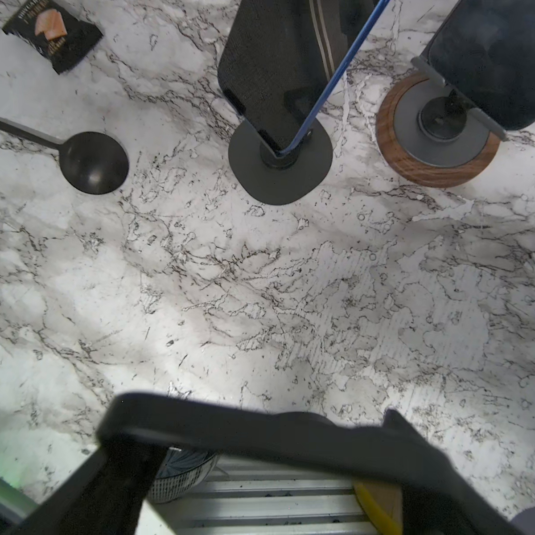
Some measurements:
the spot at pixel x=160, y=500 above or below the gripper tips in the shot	Below
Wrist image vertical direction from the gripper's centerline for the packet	Up
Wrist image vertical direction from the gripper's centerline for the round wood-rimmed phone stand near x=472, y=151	Up
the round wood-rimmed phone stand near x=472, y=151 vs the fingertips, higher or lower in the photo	Higher
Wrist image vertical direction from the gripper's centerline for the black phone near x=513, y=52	Up
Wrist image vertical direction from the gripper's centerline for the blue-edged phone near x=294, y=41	Up
